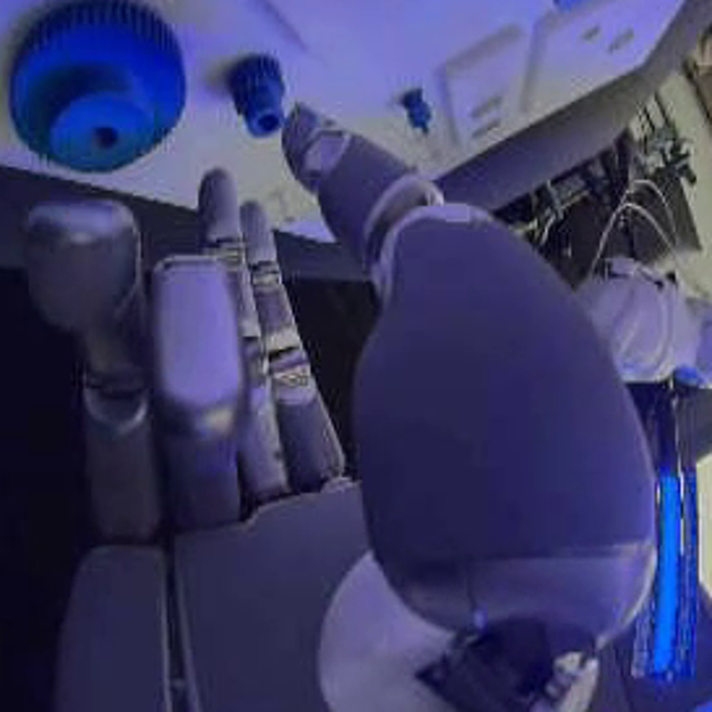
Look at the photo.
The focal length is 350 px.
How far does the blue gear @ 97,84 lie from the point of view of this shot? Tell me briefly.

Roughly 71 mm from the viewpoint.

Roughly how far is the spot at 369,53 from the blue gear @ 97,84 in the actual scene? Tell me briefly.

Approximately 114 mm.

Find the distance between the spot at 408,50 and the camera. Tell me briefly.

140 mm from the camera.

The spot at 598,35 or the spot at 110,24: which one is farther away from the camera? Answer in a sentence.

The more distant is the spot at 598,35.

